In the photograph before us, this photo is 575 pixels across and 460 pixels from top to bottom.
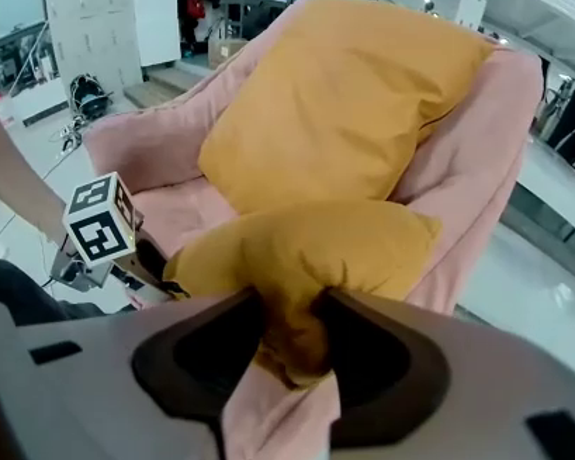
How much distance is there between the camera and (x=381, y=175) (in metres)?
0.28

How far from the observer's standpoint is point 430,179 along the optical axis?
0.27 metres

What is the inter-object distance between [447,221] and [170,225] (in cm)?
45.0

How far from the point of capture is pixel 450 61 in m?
0.20

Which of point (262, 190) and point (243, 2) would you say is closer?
point (262, 190)

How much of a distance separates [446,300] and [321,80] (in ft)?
1.11

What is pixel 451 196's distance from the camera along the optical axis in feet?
0.68

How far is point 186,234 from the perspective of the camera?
0.40m

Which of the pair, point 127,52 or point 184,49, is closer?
point 127,52

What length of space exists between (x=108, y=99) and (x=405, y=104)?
2.58m

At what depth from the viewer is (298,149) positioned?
29.7 cm

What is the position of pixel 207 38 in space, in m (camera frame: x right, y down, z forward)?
(-1.139, -2.548, 2.073)

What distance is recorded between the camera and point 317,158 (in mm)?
285

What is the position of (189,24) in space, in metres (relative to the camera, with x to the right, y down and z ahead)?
(-1.286, -2.499, 1.758)

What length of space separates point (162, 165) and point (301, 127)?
312 mm

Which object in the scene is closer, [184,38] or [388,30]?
[388,30]

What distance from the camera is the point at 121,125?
1.052 ft
